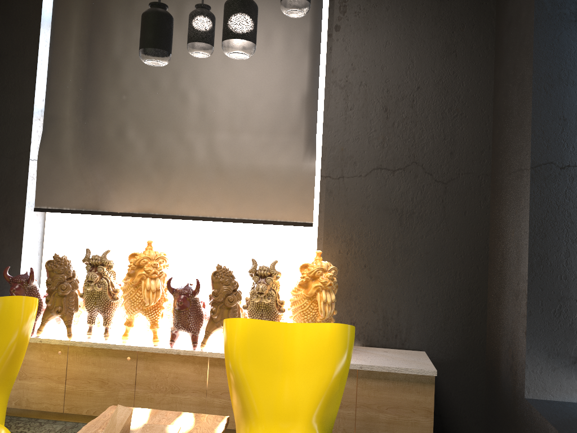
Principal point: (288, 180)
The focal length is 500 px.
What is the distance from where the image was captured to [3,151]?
12.9ft

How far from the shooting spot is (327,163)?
347cm

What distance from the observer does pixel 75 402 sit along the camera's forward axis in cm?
313

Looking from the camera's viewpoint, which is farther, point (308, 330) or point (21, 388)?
point (21, 388)

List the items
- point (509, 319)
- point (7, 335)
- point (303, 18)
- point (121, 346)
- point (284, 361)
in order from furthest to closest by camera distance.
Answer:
point (303, 18) > point (121, 346) > point (509, 319) > point (7, 335) > point (284, 361)

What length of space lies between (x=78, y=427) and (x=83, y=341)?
52 centimetres

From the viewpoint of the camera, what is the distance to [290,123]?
147 inches

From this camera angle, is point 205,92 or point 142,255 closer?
point 142,255

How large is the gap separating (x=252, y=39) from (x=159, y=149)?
7.38ft

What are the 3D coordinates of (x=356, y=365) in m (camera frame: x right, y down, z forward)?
(0.40, 1.09, 2.95)

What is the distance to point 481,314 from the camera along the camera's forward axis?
10.9ft

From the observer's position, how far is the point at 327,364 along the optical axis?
2.32m

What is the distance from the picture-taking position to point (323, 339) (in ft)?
7.74

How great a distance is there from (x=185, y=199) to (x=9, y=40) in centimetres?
193

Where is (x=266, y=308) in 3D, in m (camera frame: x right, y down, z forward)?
(-0.14, 0.78, 3.06)

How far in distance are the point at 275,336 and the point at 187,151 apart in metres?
1.83

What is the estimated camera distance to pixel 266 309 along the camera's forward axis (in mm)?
3062

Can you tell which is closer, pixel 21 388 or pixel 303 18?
pixel 21 388

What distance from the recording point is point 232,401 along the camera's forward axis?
237 centimetres

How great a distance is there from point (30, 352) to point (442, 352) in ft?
8.77

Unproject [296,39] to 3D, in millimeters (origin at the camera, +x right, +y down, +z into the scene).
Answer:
(62, -1068, 3773)

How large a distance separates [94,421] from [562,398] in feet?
7.88

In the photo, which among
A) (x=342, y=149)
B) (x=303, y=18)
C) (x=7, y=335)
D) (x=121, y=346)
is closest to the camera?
(x=7, y=335)
